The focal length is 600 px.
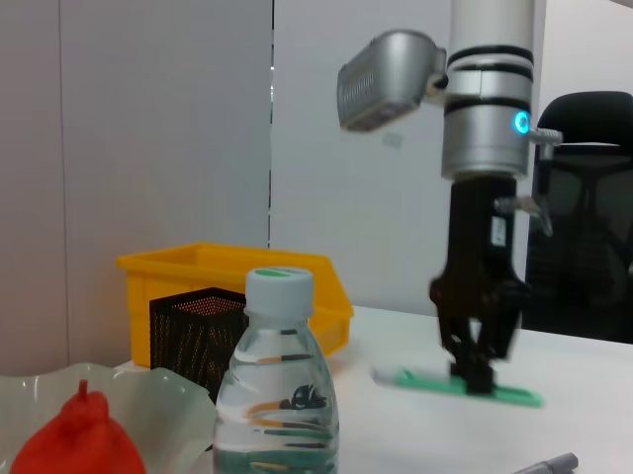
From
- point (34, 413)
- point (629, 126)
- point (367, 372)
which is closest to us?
point (34, 413)

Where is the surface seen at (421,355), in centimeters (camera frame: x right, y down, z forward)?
(13.2, 13.8, 71.0)

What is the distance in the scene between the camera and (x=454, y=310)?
407mm

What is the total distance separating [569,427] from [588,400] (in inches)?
2.92

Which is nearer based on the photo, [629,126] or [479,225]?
[479,225]

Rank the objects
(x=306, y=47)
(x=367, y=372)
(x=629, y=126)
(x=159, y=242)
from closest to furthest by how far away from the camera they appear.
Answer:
(x=367, y=372)
(x=159, y=242)
(x=306, y=47)
(x=629, y=126)

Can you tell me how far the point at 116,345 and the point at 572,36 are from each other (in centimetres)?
211.8

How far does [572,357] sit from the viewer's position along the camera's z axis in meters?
0.715

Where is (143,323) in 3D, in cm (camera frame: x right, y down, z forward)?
(-17.4, 8.9, 63.5)

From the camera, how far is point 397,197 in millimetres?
919

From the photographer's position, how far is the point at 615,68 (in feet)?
7.172

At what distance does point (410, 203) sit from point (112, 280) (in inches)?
17.80

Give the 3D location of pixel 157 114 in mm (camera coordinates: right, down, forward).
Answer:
(-184, -152, 733)

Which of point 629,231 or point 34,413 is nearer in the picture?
point 34,413

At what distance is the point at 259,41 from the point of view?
3.011 feet

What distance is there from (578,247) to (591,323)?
27.5cm

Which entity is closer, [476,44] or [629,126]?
[476,44]

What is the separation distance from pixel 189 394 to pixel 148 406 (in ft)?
0.134

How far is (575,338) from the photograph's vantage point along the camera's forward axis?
0.792 m

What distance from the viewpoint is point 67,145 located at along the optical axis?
620mm

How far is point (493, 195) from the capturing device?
38.8 centimetres

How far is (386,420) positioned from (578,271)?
1881mm

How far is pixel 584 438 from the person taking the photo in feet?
1.668
